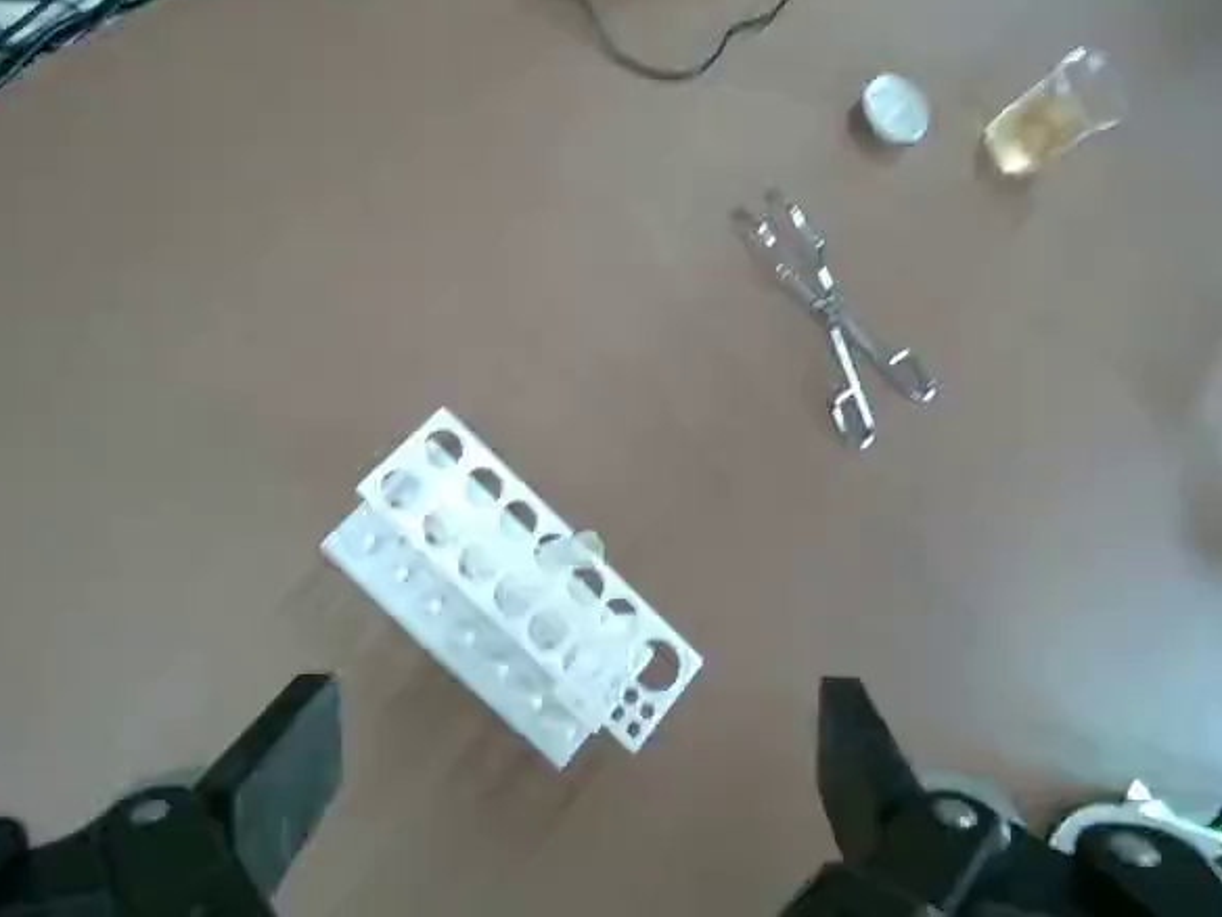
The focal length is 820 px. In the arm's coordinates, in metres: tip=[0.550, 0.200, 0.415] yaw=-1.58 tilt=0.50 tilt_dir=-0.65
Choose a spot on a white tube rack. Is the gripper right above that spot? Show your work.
White tube rack: at (509, 612)
Where the gripper would land: (431, 659)
Error right in the picture: about 0.036 m
Error up in the picture: about 0.027 m
Picture right, in the arm's axes = (cos(yaw), sin(yaw)) = (cos(-1.58), sin(-1.58)) = (-0.009, -1.000)
Picture up, in the arm's axes = (-sin(yaw), cos(yaw)) = (1.000, -0.009)
Move = error right * picture right + error up * picture up = 0.036 * (-0.009, -1.000) + 0.027 * (1.000, -0.009) = (0.027, -0.036) m
New position = tip + move = (0.550, 0.200) + (0.027, -0.036) = (0.577, 0.164) m
Distance to move = sqrt(0.027^2 + (-0.036)^2) = 0.045 m
Lined up (within 0.02 m)? 0.045 >= 0.02, so no
